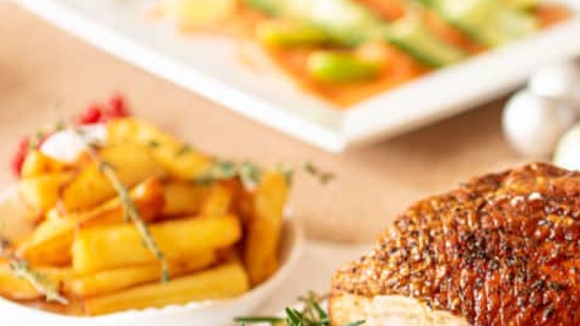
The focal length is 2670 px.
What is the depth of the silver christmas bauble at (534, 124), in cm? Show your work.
Opposite edges: (559, 99), (518, 155)
Actual size ≈ 3.8 cm
Apparent size = √((559 − 518)² + (155 − 99)²) = 69 px
Depth = focal length × actual size ÷ apparent size = 2670 × 3.8 ÷ 69 = 147.0 cm
